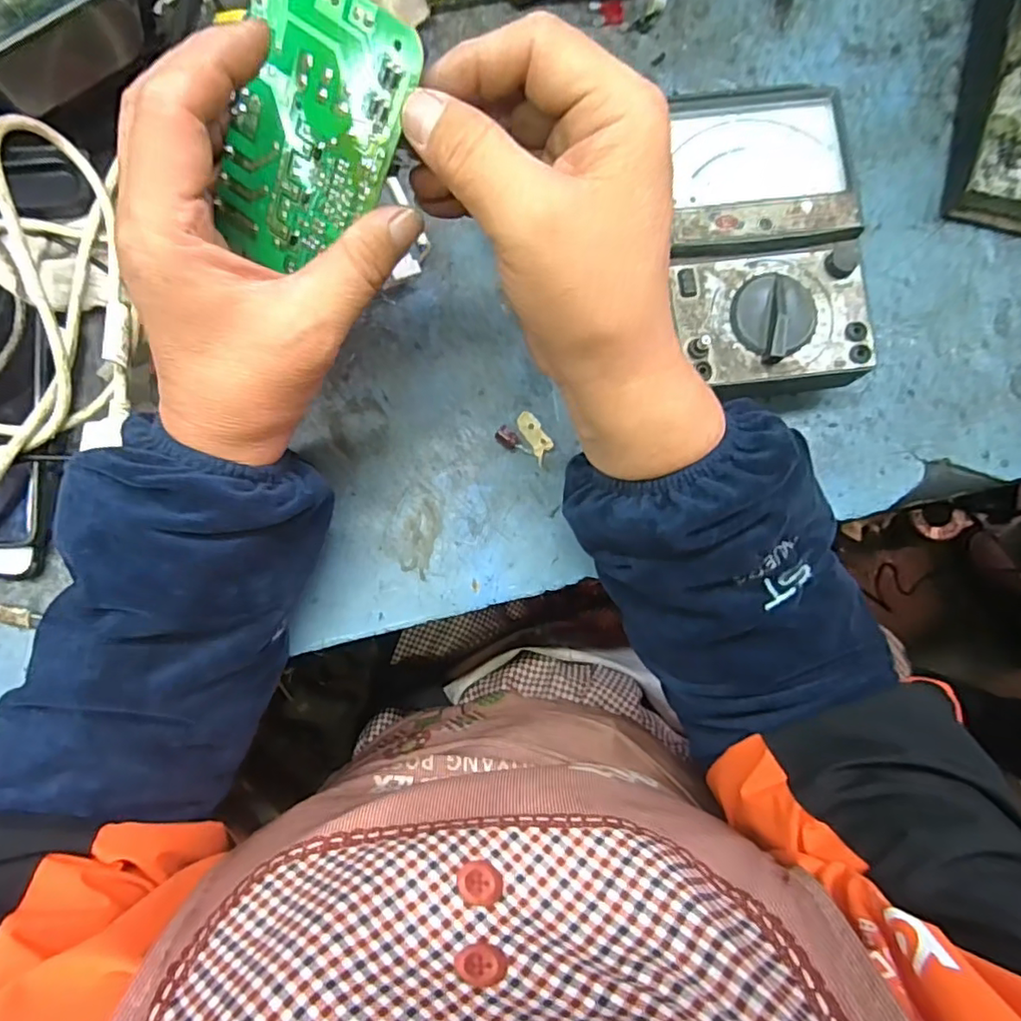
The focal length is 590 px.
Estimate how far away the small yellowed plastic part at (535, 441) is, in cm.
36.0
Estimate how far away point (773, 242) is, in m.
0.323
